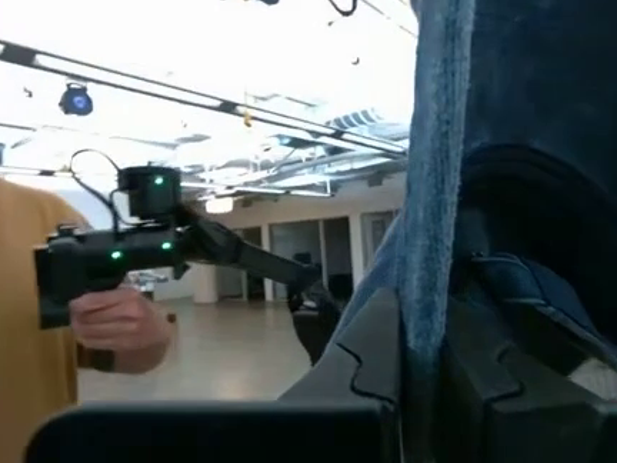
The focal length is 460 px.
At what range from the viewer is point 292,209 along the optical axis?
18.183 ft

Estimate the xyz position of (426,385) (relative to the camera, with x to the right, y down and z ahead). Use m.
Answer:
(0.021, 0.027, 0.080)

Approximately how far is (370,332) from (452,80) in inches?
1.76

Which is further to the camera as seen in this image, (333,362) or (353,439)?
(333,362)

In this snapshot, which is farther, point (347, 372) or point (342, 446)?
point (347, 372)

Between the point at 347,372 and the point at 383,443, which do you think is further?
the point at 347,372

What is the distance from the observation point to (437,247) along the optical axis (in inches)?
3.11

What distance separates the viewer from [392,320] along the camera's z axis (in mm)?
84

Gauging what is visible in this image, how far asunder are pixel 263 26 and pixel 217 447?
142.66 inches

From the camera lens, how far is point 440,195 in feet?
0.253

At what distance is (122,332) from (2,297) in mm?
226

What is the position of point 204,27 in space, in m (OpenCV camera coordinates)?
(-0.714, -1.425, 3.296)

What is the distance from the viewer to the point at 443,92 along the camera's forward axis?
75 millimetres

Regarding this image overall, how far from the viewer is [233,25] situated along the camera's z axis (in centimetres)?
328.8

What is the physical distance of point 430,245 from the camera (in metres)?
0.079

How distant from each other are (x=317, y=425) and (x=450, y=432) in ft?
0.154

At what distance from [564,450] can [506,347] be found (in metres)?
0.033

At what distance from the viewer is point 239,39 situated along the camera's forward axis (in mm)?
3450

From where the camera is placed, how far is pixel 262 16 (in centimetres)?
322.6

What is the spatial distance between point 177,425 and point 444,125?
0.060 meters

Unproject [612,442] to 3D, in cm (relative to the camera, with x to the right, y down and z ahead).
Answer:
(2.3, 1.6, 3.3)
